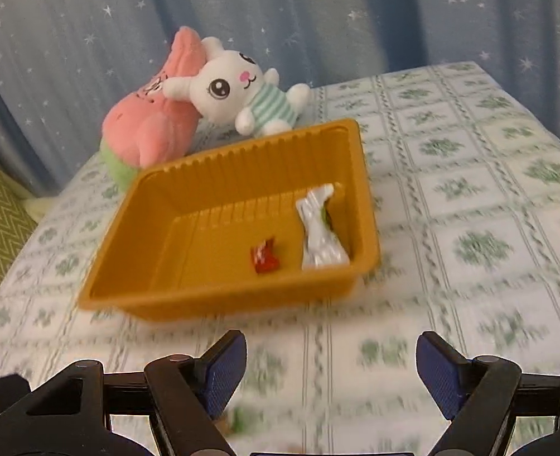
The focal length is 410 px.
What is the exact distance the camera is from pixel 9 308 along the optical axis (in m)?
0.499

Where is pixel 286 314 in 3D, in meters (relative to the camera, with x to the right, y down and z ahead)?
(0.005, 0.074, 0.356)

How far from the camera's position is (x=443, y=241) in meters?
0.360

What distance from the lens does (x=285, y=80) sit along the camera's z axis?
833 mm

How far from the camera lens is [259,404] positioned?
296 millimetres

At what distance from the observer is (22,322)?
47.0 cm

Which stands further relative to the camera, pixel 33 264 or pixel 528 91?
pixel 528 91

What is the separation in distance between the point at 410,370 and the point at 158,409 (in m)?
0.244

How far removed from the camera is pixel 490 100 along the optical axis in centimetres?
51.8

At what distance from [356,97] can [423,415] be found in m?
0.522

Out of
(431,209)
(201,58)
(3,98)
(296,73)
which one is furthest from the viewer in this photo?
(3,98)

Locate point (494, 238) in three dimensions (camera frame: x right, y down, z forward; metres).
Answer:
(0.192, 0.009, 0.341)

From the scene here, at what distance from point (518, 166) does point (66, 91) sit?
114.4cm

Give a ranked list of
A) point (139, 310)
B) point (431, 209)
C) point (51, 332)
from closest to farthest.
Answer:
point (139, 310), point (431, 209), point (51, 332)

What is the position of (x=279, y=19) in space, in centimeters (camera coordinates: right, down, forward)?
(-1.1, -41.8, 76.6)

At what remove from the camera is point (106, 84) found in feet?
3.176

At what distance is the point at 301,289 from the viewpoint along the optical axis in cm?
32.7

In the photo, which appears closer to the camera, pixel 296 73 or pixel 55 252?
pixel 55 252

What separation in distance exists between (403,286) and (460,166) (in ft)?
0.583

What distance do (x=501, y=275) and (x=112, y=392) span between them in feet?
1.039

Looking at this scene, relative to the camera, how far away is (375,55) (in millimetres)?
679

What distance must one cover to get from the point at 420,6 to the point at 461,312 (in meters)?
0.611

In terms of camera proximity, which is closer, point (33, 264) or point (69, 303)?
point (69, 303)
